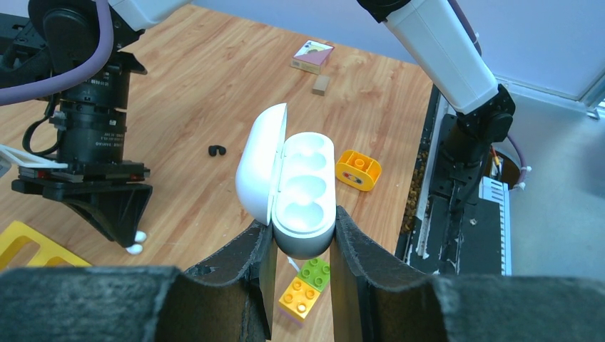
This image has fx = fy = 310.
Prompt: How wide is the smooth white oval charging case at pixel (x=284, y=176), for grasping purposes, in cm?
Response: 3.8 centimetres

Prompt: how big is the smooth white oval charging case at pixel (x=284, y=176) lengthwise
In cm, please.
Response: 6.3 centimetres

Prompt: Range to the smooth white oval charging case at pixel (x=284, y=176), in cm?
Response: 12.1 centimetres

